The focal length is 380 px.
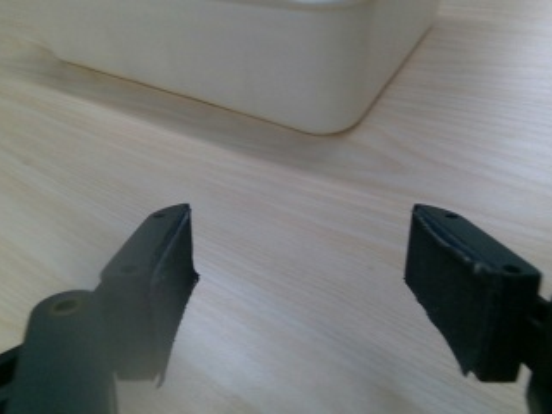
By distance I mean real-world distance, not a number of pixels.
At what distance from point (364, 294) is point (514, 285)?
8.4cm

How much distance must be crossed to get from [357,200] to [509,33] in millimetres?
207

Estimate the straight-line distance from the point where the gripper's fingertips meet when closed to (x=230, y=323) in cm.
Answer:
5.5

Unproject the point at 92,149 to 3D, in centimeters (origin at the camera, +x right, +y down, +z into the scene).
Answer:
(-11.4, -3.6, 22.9)

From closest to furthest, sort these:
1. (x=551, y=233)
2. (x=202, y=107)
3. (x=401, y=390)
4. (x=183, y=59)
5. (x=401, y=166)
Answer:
(x=401, y=390) → (x=551, y=233) → (x=401, y=166) → (x=183, y=59) → (x=202, y=107)

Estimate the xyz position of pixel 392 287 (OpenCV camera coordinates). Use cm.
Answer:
(4.6, 3.2, 14.8)

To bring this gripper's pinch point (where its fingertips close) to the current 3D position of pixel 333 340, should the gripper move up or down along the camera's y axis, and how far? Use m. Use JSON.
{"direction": "down", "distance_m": 0.042}

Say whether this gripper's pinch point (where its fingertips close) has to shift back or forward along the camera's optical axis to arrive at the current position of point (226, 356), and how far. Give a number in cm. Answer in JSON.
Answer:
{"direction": "forward", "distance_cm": 2.3}

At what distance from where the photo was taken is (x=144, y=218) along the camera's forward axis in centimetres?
18.5

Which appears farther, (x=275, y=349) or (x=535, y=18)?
(x=535, y=18)

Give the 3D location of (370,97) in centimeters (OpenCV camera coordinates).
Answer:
(5.2, -6.1, 20.9)

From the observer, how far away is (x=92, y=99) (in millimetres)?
271

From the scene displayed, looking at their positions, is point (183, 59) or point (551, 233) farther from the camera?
point (183, 59)

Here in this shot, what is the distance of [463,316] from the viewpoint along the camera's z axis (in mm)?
77

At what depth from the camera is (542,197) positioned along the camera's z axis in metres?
0.171

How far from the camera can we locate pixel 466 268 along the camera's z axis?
0.075 metres

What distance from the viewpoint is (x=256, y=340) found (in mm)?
139

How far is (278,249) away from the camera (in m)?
0.166

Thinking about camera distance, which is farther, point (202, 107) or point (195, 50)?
point (202, 107)

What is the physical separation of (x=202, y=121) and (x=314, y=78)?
0.275ft

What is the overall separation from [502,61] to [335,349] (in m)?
0.232

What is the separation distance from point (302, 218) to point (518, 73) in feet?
0.597

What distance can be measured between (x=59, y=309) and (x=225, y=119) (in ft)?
0.607

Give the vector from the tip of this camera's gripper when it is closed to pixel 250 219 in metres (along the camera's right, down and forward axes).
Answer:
(-0.018, 0.000, 0.066)

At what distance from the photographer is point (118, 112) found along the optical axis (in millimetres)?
254

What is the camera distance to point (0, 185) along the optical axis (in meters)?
0.216

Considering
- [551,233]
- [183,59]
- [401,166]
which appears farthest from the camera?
[183,59]
